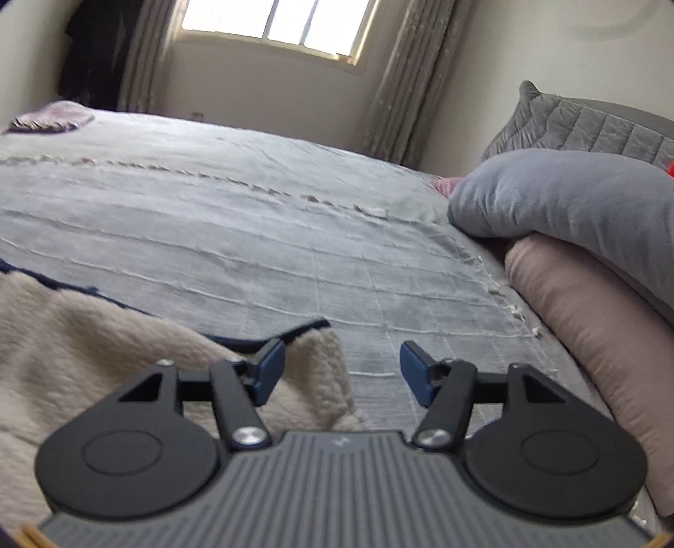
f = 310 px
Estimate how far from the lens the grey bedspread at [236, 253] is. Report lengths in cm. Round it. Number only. 35
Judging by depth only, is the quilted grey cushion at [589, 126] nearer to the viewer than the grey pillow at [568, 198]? Nope
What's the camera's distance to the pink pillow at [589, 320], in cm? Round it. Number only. 34
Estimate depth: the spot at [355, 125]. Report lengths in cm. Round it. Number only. 205
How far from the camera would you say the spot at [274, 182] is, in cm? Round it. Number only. 61
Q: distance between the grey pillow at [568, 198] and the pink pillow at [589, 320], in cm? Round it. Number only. 19
